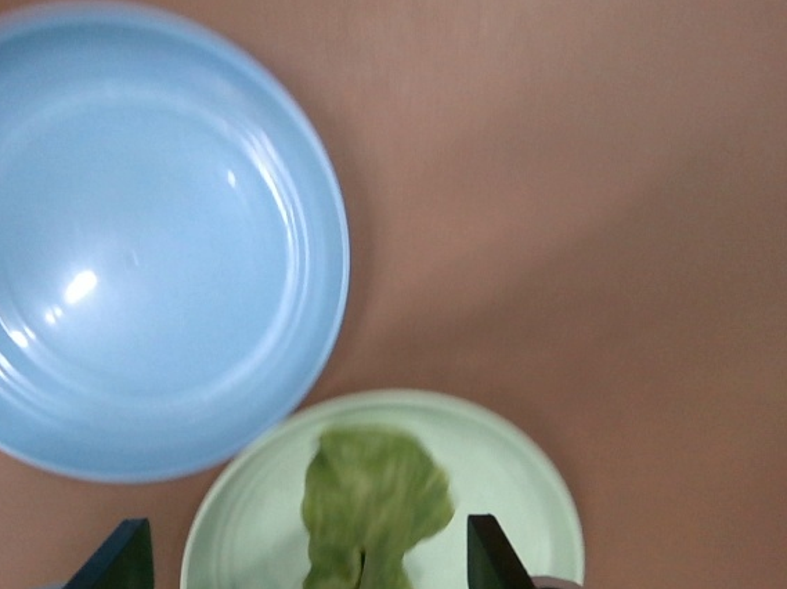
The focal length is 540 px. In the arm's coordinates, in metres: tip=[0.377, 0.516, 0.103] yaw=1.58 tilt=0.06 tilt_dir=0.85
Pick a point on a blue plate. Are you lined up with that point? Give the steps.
Blue plate: at (125, 228)
Where the gripper would land: (313, 429)
Error right in the picture ≈ -0.083 m
Error up in the picture ≈ 0.093 m
Picture right, in the arm's axes = (cos(yaw), sin(yaw)) = (cos(1.58), sin(1.58)) = (-0.009, 1.000)
Picture up, in the arm's axes = (-sin(yaw), cos(yaw)) = (-1.000, -0.009)
Move = error right × picture right + error up × picture up = -0.083 × (-0.009, 1.000) + 0.093 × (-1.000, -0.009) = (-0.092, -0.084) m
Target = tip + move = (0.377, 0.516) + (-0.092, -0.084) = (0.285, 0.432) m
Length of the move = √((-0.092)² + (-0.084)²) = 0.125 m
Lined up (within 0.02 m)? 0.125 ≥ 0.02, so no
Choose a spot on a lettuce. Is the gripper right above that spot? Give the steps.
Lettuce: at (376, 492)
Where the gripper would land: (313, 429)
Error right in the picture ≈ 0.029 m
Error up in the picture ≈ -0.030 m
Picture right, in the arm's axes = (cos(yaw), sin(yaw)) = (cos(1.58), sin(1.58)) = (-0.009, 1.000)
Picture up, in the arm's axes = (-sin(yaw), cos(yaw)) = (-1.000, -0.009)
Move = error right × picture right + error up × picture up = 0.029 × (-0.009, 1.000) + (-0.030) × (-1.000, -0.009) = (0.030, 0.029) m
Target = tip + move = (0.377, 0.516) + (0.030, 0.029) = (0.407, 0.545) m
Length of the move = √(0.030² + 0.029²) = 0.042 m
Lined up (within 0.02 m)? 0.042 ≥ 0.02, so no
